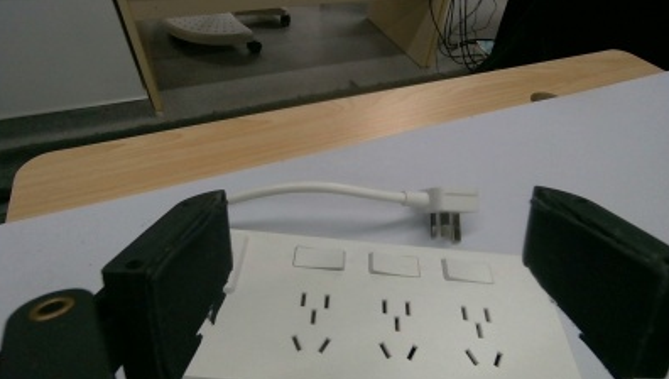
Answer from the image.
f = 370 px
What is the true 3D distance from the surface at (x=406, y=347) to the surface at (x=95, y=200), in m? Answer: The vector from the surface at (x=406, y=347) to the surface at (x=95, y=200) has a length of 0.263 m.
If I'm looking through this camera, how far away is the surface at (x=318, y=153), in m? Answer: From where the picture was taken, the surface at (x=318, y=153) is about 0.320 m away.
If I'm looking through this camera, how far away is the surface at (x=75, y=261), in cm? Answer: Along the camera's viewing axis, the surface at (x=75, y=261) is 23.3 cm out.
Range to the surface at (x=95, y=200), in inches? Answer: The camera is separated from the surface at (x=95, y=200) by 11.6 in.
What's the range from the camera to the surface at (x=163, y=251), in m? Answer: The z-distance from the camera to the surface at (x=163, y=251) is 0.067 m.
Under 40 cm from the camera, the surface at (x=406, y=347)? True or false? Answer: true
